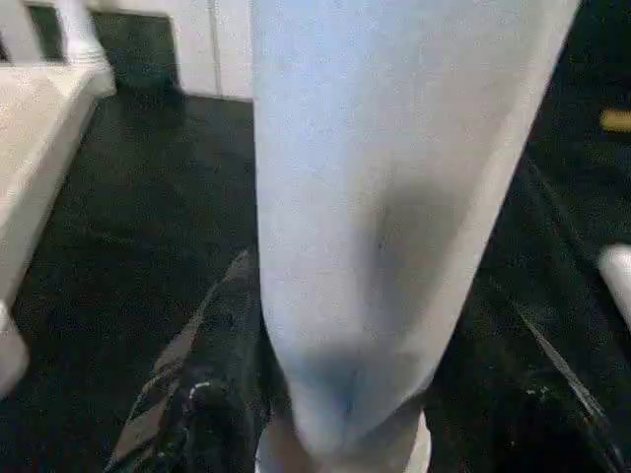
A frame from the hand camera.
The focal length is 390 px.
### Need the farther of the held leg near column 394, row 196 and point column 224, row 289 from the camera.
Point column 224, row 289, by depth.

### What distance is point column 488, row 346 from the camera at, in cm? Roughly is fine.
Looks like 7 centimeters.

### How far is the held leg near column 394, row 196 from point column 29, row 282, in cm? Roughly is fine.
It's about 27 centimeters.

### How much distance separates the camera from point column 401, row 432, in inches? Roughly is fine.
I'd say 3 inches.

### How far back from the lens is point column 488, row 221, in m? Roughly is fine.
0.06 meters.

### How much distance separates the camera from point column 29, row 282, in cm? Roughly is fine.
Roughly 24 centimeters from the viewpoint.

